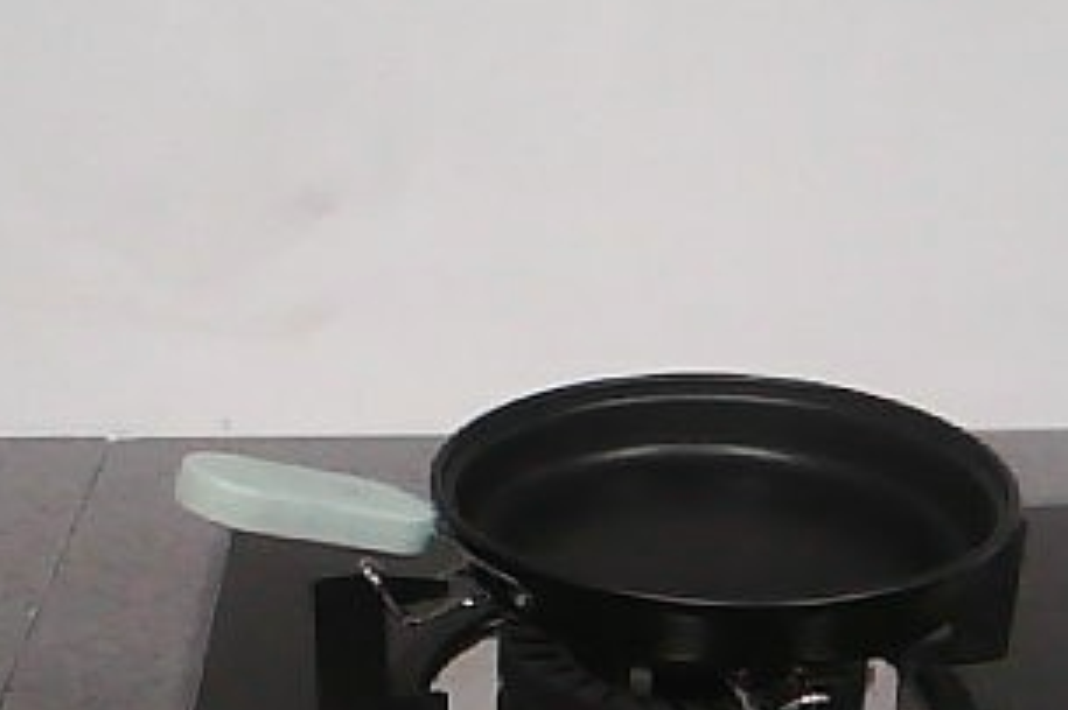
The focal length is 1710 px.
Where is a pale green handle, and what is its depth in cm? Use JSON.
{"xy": [264, 498], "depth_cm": 39.6}
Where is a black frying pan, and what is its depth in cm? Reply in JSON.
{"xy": [723, 522], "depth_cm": 53.3}
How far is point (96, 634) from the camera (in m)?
0.582
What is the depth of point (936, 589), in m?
0.434
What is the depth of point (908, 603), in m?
0.430
